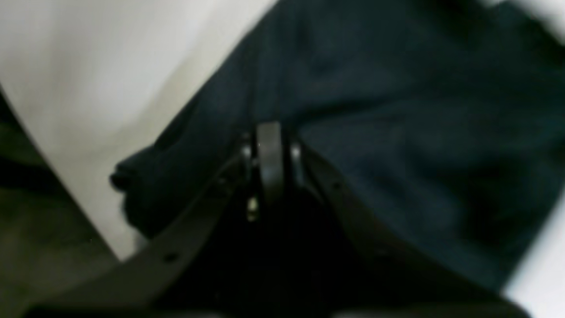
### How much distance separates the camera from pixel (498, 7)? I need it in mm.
The depth is 158 millimetres.

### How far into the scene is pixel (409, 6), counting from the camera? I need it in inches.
The depth is 6.4 inches.

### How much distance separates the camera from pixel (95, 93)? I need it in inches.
Estimated at 7.0 inches.

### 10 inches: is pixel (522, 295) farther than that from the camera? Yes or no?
no

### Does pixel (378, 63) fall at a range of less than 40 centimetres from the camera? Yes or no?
yes

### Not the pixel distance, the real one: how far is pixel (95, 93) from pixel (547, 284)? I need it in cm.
27.9 centimetres or so.

